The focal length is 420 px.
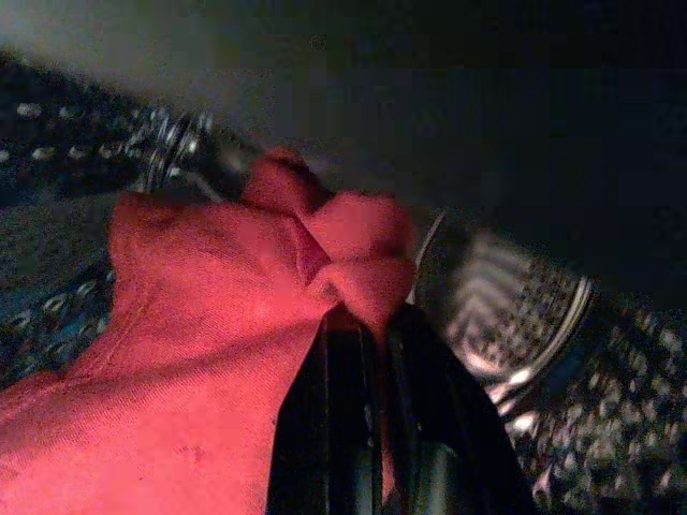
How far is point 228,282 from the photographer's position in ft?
0.377

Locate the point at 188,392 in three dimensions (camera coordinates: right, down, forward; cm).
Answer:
(-4.1, 3.6, 11.3)

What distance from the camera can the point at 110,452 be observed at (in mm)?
116

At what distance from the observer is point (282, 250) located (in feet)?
0.366

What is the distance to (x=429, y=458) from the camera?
6.7 centimetres

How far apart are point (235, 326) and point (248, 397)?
0.019m

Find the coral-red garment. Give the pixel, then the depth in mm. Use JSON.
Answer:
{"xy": [205, 323], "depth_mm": 116}

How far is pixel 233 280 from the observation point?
0.114 meters

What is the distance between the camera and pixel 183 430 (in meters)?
0.114

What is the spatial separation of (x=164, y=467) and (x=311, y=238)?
0.248 feet

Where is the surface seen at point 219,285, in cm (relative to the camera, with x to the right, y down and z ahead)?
(-3.4, 0.8, 11.6)

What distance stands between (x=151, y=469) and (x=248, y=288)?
58 millimetres

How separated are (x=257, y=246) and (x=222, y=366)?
33 millimetres

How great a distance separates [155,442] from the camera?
11.5 cm

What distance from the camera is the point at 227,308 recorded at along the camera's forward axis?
11.5 cm
